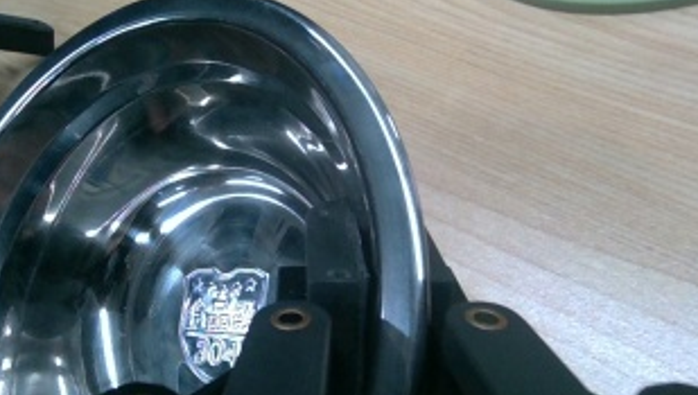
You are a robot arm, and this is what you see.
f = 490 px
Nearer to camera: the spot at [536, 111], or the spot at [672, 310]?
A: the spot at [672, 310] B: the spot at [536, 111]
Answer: A
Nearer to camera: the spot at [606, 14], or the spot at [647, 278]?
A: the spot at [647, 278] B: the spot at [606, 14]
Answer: A
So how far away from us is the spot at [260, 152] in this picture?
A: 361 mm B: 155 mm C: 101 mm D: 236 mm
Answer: B
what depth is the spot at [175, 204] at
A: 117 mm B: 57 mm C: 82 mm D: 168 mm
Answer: D
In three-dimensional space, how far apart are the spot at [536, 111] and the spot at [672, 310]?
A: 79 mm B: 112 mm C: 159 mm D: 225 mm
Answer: A
